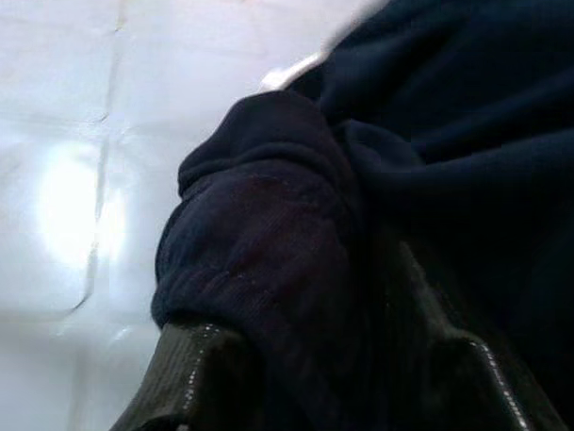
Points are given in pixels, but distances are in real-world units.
How far do you reckon the spot at pixel [327, 214] is from the spot at pixel [527, 19]? Say it as you would aloud. two inches
How far do you reckon the spot at pixel [254, 134] is from the spot at pixel [412, 258]? Say it as you would aloud. two inches
How far do you reckon the spot at pixel [164, 313] is from the spot at pixel [531, 99]? Say it as you would aloud. three inches
Along the viewing direction, how far away is the spot at pixel [327, 214]? Say it as you would aloud. three inches
At what distance from the camera does the spot at pixel [531, 99] appear? Say it as you would aloud. three inches
Looking at this photo, what's the depth of the spot at pixel [254, 134]? Say it as you would aloud. four inches
